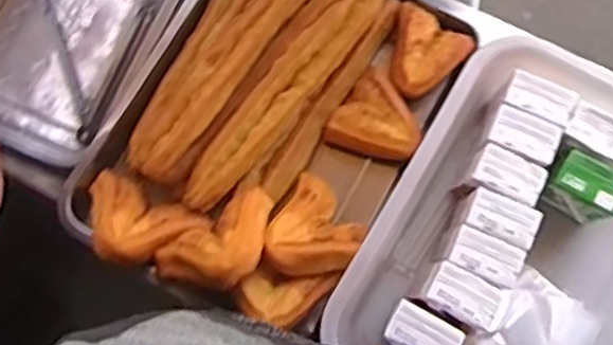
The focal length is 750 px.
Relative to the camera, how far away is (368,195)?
85.7 centimetres

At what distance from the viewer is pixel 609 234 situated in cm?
83.7

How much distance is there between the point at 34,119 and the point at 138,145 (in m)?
0.16

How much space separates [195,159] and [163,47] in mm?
142

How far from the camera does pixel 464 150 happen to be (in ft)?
2.79

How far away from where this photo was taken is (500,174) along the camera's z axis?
0.75 m

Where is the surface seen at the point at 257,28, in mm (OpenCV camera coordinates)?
(-55, -163, 832)

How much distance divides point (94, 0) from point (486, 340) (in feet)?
1.98

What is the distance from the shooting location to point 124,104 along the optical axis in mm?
845

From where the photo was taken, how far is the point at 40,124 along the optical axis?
89.5 cm

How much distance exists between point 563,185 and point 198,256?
0.37m

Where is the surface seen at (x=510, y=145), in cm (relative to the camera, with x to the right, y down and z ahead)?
(20.6, -2.8, 75.6)

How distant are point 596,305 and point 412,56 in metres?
0.33

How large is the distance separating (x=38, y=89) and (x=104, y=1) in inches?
5.25

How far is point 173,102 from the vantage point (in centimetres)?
81.9

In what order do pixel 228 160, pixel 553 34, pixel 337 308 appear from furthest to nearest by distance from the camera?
pixel 553 34
pixel 228 160
pixel 337 308

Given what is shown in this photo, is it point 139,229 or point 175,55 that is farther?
point 175,55

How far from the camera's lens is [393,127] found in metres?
0.83

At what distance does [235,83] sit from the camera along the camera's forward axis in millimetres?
819

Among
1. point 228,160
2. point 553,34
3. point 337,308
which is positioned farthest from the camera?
point 553,34

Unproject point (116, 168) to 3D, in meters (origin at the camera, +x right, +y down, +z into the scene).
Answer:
(-0.213, -0.005, 0.845)

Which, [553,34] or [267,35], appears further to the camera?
[553,34]
